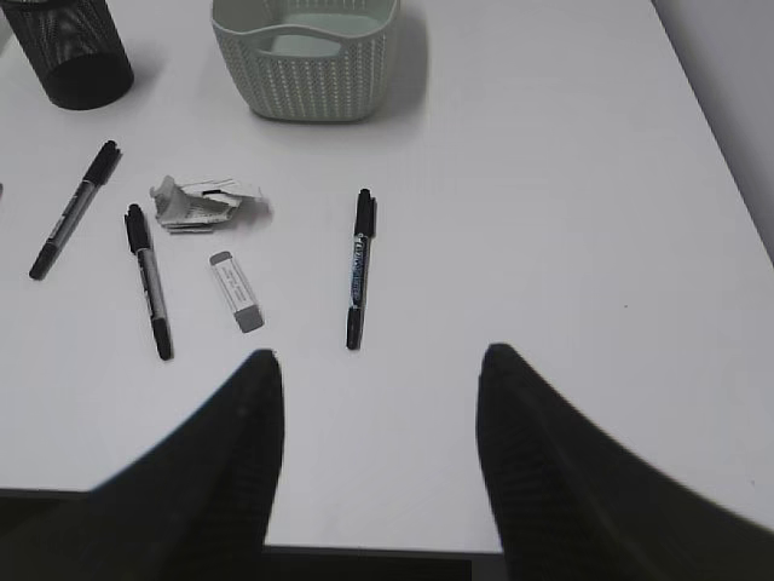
Side of the basket at (305, 59) with respect to the end effector: left or right? Return JSON. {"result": "left"}
What's the approach distance from the fingertips to the black pen at (367, 205)? [cm] Return JSON. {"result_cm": 32.7}
How far to the side of the end effector does the black pen at (367, 205) lie? [cm] Return JSON. Use signs: + is left. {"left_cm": 0.7}
Tell me how much farther the gripper must advance to line up with the basket at (305, 59). [cm] Return JSON. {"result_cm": 38.2}
